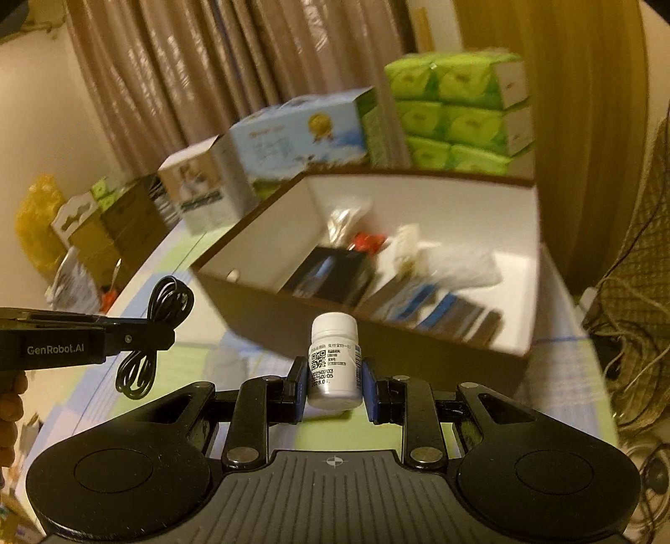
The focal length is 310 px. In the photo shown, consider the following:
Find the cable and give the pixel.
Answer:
[167, 307]

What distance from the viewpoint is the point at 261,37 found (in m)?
1.05

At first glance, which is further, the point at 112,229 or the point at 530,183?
the point at 112,229

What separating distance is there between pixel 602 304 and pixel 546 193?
0.32 metres

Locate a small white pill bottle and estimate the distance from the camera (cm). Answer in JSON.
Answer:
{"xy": [335, 360], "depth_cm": 13.3}

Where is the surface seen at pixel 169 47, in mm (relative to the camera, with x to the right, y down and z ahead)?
(-822, -1216, 1050)

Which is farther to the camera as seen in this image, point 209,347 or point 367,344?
point 209,347

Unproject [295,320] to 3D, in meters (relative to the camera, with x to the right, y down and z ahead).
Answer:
(-0.034, 0.026, 0.272)

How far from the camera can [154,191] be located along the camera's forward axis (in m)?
1.36

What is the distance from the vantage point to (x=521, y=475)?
0.149ft

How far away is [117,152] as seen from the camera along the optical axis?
148.5 cm

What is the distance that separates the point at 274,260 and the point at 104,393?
0.35 metres

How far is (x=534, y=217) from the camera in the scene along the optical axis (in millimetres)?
296

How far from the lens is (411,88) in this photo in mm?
486

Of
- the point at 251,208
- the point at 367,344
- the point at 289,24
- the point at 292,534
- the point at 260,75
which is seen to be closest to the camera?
the point at 292,534

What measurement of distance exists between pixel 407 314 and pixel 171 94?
1672mm

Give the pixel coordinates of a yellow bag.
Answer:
(38, 222)

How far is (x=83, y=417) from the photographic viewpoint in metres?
0.35

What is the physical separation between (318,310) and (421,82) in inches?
18.71

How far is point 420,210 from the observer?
40.8 cm
